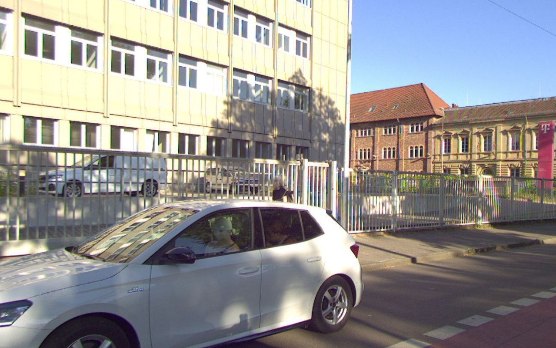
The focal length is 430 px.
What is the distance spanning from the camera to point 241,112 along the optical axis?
34036 millimetres

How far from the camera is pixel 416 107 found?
63.5 m

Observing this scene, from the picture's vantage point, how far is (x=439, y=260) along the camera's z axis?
30.9 ft

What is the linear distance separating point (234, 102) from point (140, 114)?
789 cm

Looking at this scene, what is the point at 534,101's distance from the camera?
5442 cm

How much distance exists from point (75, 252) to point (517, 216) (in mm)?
19211

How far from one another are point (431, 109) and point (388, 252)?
183 feet

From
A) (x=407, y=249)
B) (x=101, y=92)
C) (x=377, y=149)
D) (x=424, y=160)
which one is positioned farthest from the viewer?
(x=377, y=149)

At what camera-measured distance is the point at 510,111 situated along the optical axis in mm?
53814

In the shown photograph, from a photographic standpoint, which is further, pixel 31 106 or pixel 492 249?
pixel 31 106

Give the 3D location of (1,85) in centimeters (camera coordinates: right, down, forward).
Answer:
(-1429, -438, 2297)

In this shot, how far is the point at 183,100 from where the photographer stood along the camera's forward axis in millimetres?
30460

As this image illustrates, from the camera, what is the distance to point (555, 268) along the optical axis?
8.25m

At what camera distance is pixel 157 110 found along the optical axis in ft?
95.0

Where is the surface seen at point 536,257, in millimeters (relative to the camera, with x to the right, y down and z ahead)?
(5931, 1838, 9654)

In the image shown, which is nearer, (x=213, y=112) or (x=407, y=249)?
(x=407, y=249)

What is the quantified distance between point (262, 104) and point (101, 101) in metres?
13.1

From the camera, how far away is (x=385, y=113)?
66365 millimetres

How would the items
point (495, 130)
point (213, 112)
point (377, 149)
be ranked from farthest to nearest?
point (377, 149) > point (495, 130) > point (213, 112)

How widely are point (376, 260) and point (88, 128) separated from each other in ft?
92.0

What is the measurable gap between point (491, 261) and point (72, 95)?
23831mm

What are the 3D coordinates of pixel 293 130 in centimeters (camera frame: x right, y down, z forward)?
(137, -366, 3787)

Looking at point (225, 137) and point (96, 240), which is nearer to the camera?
point (96, 240)
